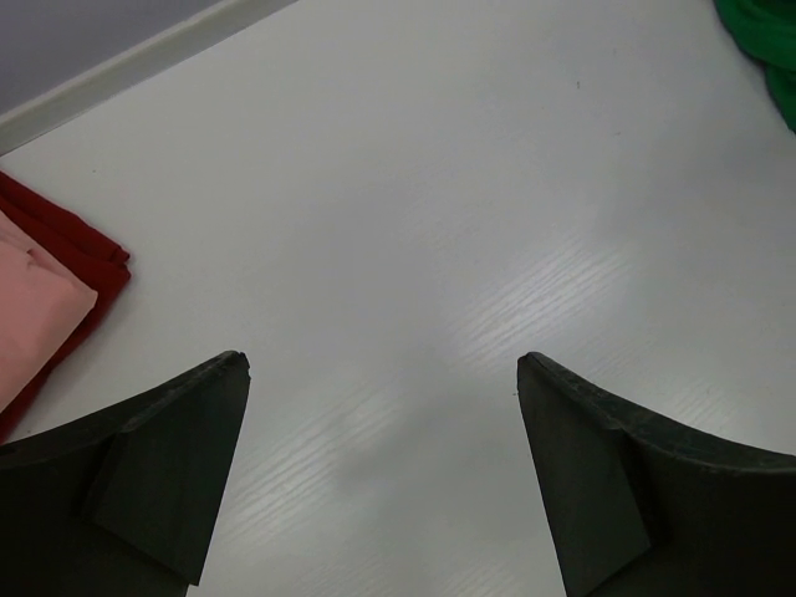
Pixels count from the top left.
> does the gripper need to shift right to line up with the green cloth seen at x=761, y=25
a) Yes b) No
a) Yes
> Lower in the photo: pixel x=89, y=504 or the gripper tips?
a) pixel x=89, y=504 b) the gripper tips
a) pixel x=89, y=504
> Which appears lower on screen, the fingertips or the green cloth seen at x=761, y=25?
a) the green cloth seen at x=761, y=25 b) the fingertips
b) the fingertips
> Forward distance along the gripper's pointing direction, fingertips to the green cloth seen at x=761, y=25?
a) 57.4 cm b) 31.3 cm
b) 31.3 cm
